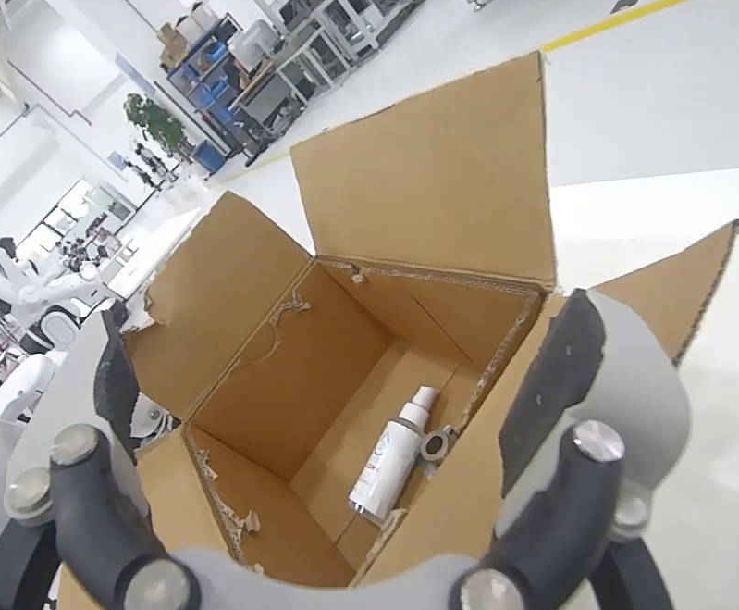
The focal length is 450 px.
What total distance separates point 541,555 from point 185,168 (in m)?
6.84

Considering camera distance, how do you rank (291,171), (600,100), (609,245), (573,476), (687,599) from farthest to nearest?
(291,171), (600,100), (609,245), (687,599), (573,476)

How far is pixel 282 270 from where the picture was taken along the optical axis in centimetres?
48.3

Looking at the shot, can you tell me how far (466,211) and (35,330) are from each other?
85.25 inches

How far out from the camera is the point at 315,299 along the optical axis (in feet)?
1.66

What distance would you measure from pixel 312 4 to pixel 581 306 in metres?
5.81

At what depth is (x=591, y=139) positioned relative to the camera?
1586 millimetres

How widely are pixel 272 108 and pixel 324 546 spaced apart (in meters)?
5.71

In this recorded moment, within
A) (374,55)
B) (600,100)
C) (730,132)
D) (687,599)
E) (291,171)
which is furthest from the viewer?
(374,55)

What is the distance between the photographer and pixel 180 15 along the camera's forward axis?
509.0 centimetres

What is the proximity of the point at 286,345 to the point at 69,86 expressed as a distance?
25.102ft

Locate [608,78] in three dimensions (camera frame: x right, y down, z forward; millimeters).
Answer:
(924, -881, 1741)

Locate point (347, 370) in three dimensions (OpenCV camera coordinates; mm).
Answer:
(-32, 81, 540)

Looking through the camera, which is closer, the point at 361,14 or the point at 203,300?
the point at 203,300

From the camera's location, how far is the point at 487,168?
25.2 cm

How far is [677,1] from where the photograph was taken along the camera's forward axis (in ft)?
5.71

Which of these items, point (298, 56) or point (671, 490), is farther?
point (298, 56)

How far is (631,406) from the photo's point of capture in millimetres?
83

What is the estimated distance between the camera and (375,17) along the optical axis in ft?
15.76

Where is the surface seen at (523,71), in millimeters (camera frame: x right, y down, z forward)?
(74, -113, 217)

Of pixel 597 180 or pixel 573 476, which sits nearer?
pixel 573 476

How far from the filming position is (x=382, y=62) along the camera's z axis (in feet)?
14.39

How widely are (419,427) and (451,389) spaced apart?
57 millimetres
